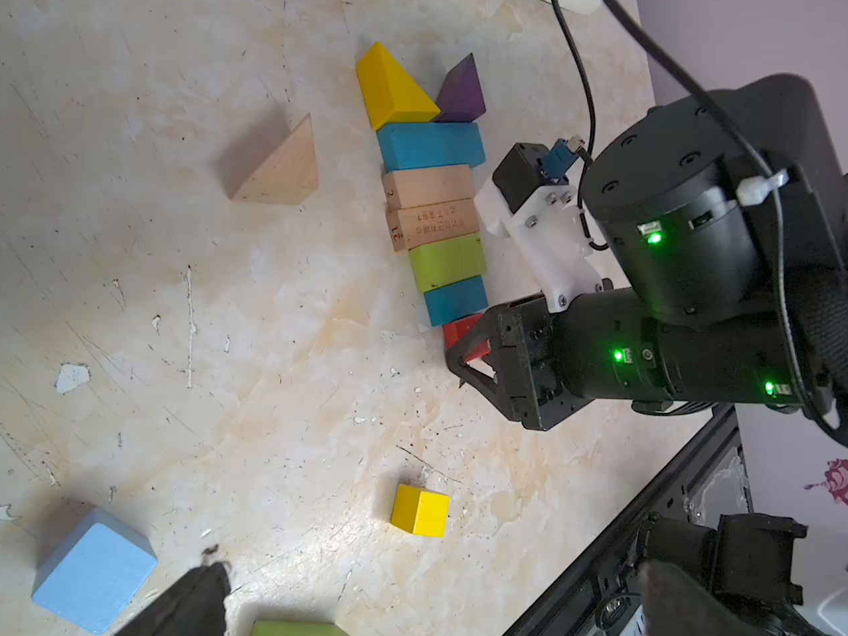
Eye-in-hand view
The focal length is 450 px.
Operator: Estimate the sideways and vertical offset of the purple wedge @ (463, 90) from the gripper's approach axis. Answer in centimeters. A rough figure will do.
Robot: To center the purple wedge @ (463, 90) on the tool axis, the gripper moves 3 cm right and 9 cm up.
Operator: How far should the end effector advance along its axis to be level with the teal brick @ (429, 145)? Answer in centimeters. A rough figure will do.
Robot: About 28 cm.
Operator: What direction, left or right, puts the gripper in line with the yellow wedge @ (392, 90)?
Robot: Left!
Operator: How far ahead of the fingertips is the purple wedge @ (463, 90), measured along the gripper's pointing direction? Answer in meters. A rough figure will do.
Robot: About 0.30 m.
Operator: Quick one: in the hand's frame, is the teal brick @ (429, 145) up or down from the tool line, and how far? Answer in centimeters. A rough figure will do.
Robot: The up/down offset of the teal brick @ (429, 145) from the tool axis, in the gripper frame, is 6 cm up.
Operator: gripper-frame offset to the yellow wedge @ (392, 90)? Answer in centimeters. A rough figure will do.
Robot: Measured from the fingertips in the gripper's frame, the yellow wedge @ (392, 90) lies 2 cm left, 9 cm up and 26 cm forward.
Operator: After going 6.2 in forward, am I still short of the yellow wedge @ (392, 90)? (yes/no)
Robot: yes
